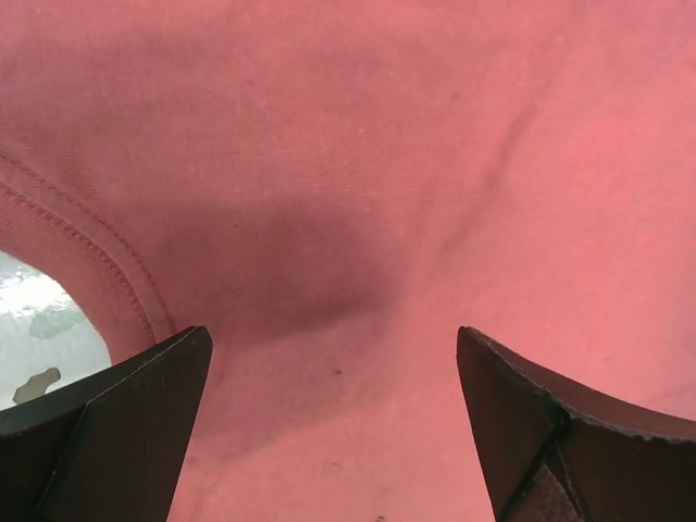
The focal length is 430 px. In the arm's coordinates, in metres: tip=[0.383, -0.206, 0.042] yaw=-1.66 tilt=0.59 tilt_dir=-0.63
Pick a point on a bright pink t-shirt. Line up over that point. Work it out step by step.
Bright pink t-shirt: pixel (332, 184)
Going straight down, the gripper lands at: (310, 301)
Offset right in the image ≈ 0.010 m
Offset up in the image ≈ 0.048 m
Image right, in the arm's axes = (cos(yaw), sin(yaw)) = (cos(-1.66), sin(-1.66)) = (-0.089, -0.996)
Image up, in the arm's axes = (-sin(yaw), cos(yaw)) = (0.996, -0.089)
Move = offset right × image right + offset up × image up = 0.010 × (-0.089, -0.996) + 0.048 × (0.996, -0.089) = (0.047, -0.014) m
Goal = tip + move = (0.383, -0.206) + (0.047, -0.014) = (0.430, -0.220) m
Length of the move = √(0.047² + (-0.014)²) = 0.049 m
Already lined up (within 0.02 m)? 0.049 ≥ 0.02, so no
